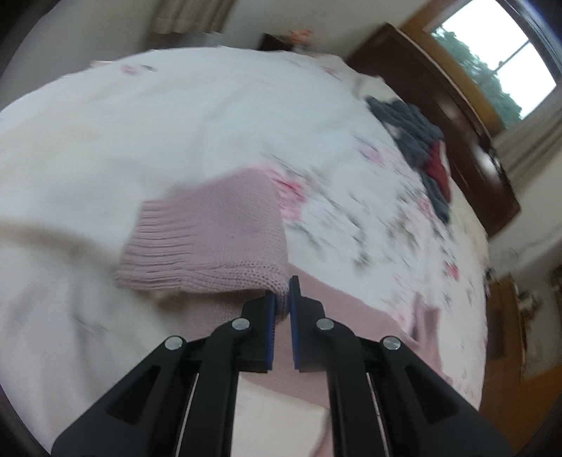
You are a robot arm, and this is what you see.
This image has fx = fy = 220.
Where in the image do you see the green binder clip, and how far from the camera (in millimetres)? The camera can't see the green binder clip from here.
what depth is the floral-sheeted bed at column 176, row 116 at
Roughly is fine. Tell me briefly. Looks like 242 millimetres.
